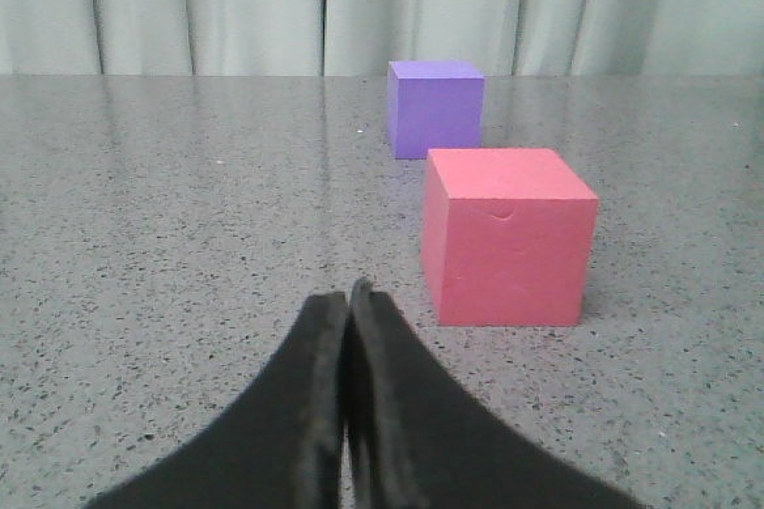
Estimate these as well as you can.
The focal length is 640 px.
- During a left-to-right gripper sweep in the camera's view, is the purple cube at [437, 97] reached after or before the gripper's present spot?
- After.
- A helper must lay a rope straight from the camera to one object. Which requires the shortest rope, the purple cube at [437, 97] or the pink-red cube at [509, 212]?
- The pink-red cube.
